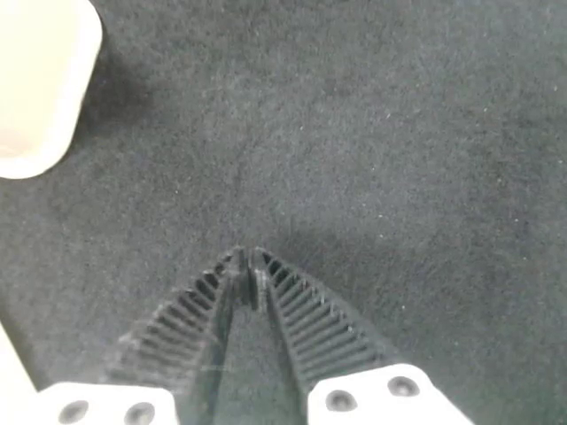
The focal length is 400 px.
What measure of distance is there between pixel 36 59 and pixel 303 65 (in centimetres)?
9.7

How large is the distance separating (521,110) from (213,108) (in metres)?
0.116

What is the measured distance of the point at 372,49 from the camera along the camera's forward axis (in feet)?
0.505

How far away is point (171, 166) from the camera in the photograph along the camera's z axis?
14.7 cm

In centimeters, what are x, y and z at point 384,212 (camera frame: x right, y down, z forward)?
(3.9, 0.2, 14.8)

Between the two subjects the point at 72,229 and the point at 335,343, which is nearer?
the point at 335,343

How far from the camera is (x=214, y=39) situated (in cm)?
15.2

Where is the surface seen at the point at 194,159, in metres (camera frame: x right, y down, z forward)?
(-0.031, -0.017, 0.148)

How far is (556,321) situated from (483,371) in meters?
0.033

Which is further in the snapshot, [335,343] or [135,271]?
[135,271]

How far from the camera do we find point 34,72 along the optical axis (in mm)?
146

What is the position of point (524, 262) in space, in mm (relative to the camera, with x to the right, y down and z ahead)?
(91, 21, 149)

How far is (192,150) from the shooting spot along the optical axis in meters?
0.148

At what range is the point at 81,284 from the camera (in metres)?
0.142

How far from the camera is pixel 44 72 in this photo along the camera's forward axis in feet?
0.480

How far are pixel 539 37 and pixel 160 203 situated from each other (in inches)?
6.24

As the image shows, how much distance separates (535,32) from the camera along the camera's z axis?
15.7 centimetres

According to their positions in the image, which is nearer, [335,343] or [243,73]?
[335,343]

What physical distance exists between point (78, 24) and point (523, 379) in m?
0.207

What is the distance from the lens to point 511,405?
0.474 ft

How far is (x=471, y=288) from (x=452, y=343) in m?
0.021
